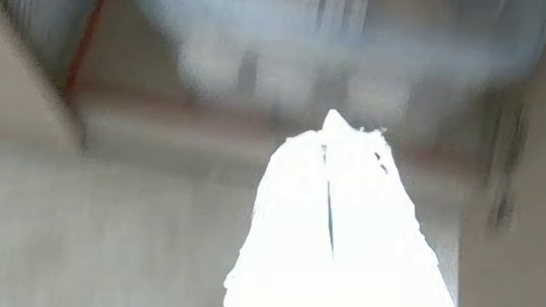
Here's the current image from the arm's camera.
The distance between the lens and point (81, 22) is 708 mm.
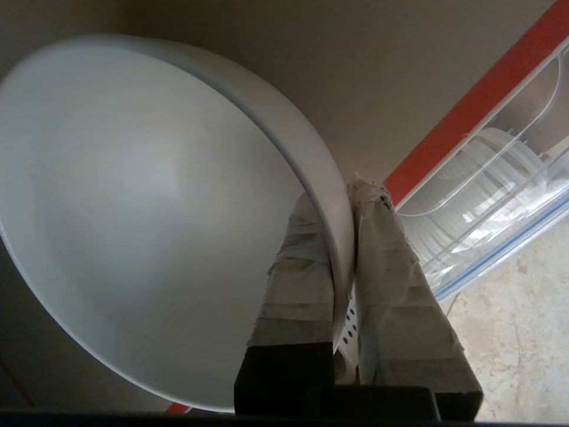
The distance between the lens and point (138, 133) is 146 mm.
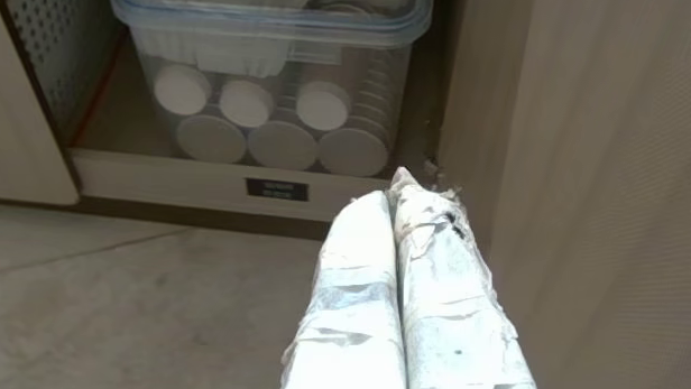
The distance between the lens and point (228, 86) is 763 mm.
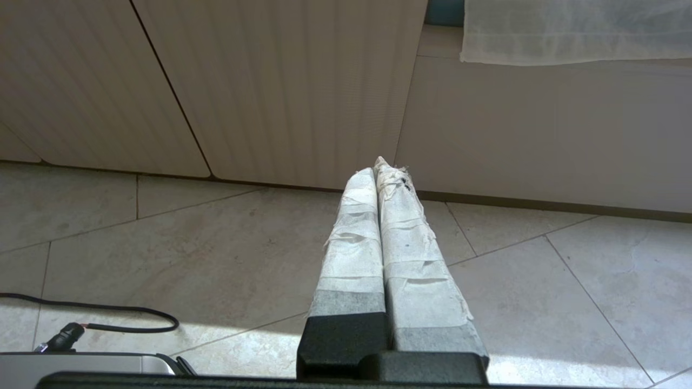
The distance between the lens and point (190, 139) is 733 mm.
